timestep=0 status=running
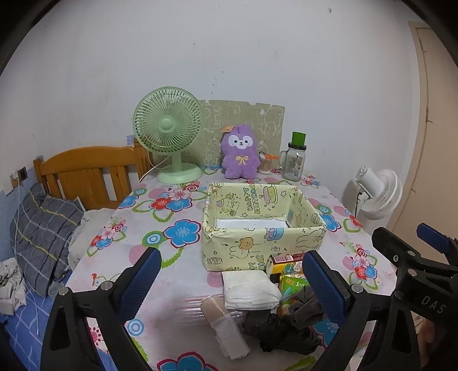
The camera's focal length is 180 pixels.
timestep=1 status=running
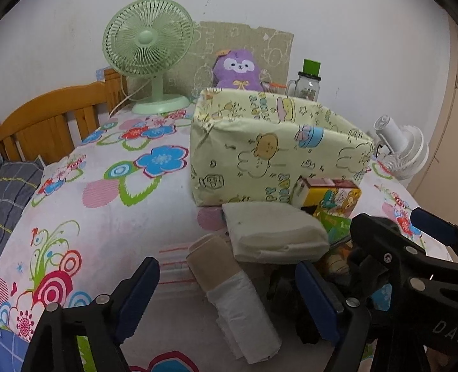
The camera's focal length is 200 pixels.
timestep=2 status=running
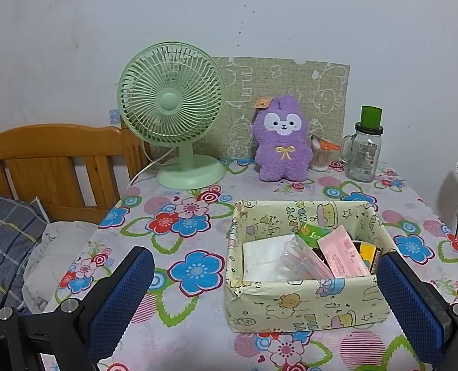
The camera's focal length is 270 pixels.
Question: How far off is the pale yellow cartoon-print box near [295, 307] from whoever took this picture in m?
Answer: 0.245

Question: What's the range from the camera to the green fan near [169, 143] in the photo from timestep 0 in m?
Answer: 0.483

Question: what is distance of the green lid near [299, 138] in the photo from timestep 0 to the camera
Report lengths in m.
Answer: 0.582

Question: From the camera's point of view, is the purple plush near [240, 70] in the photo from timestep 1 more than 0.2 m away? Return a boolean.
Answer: true

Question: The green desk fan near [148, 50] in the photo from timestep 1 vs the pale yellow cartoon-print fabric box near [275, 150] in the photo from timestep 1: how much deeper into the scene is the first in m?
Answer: 0.175

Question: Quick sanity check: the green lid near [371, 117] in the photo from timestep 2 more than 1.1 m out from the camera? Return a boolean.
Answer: false

